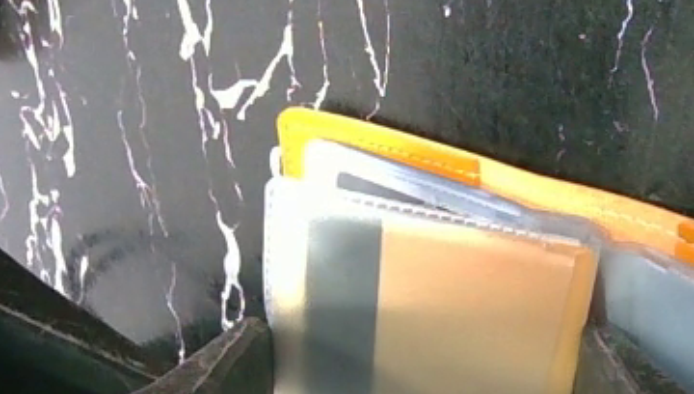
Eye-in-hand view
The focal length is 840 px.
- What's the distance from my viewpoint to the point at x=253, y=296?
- ~9.5 inches
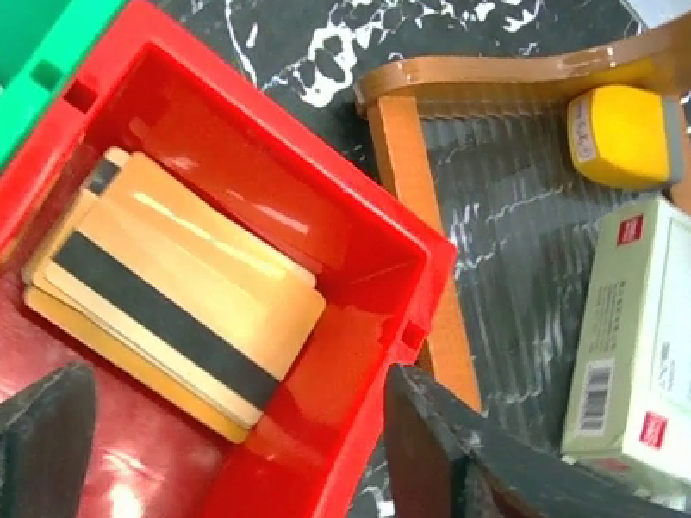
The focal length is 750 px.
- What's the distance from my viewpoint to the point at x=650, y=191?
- ~14.6 inches
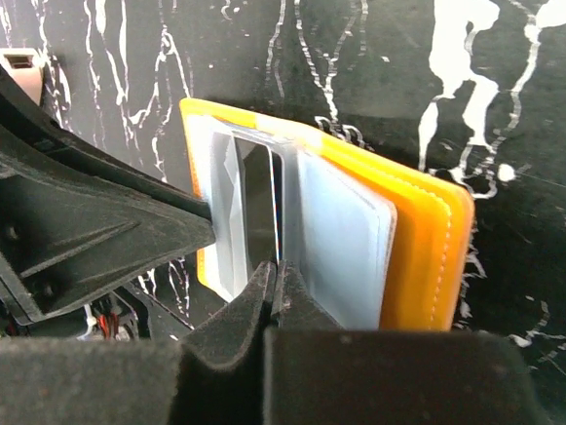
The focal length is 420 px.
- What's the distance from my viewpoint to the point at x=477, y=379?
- ~1.2 inches
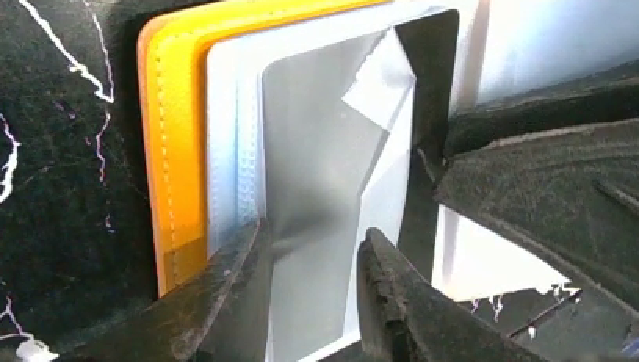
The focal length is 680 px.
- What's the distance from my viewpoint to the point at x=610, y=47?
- ~7.0 inches
